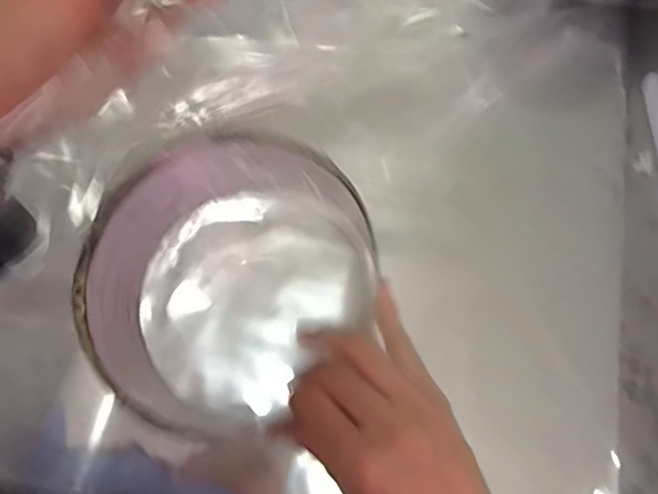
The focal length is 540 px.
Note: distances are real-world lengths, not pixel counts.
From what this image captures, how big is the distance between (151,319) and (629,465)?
0.381 meters

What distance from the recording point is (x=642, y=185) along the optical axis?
1.630ft

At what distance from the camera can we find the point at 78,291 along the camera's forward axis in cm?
34.8

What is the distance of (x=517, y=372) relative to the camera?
1.536 ft

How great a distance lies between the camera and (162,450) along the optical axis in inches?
16.05

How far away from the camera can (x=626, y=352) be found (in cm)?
46.4

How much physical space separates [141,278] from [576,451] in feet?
1.180

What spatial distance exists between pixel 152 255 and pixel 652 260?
42.3 cm

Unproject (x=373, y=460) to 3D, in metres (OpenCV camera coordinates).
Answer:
(0.020, 0.095, 0.268)

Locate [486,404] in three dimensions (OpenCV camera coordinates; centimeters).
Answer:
(12.7, 12.2, 46.7)

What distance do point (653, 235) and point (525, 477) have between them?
0.231 m

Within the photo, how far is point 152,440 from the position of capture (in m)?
0.408

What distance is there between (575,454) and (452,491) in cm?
21.2

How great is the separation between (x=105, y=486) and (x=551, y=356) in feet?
1.150

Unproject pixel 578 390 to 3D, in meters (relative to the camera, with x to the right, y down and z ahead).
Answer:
(0.195, 0.107, 0.453)

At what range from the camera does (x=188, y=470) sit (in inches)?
16.09

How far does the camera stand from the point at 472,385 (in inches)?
18.60

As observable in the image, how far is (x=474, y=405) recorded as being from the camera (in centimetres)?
46.7
